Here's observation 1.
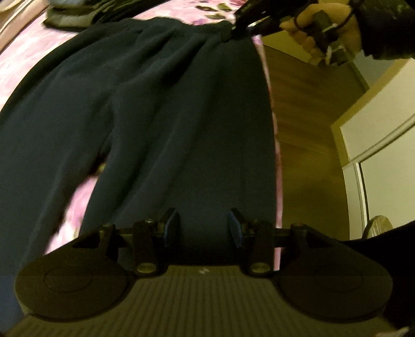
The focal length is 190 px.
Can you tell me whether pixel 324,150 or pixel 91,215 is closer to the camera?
Pixel 91,215.
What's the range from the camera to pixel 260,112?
21.7 cm.
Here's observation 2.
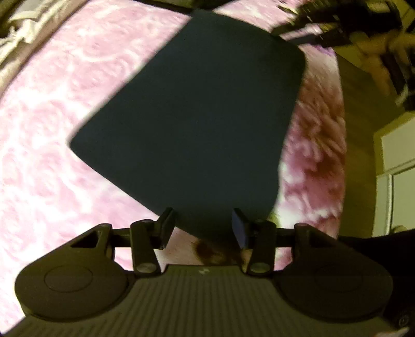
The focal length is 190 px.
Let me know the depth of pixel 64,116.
25.1 cm.
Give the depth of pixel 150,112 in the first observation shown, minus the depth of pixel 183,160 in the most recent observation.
-3.8 cm.
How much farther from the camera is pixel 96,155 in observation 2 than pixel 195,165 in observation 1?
5.2 cm.
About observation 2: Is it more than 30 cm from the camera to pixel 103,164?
Nope.
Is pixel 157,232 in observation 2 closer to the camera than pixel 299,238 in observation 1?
Nope.
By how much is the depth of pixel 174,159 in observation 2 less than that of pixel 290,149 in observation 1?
77.4 cm.
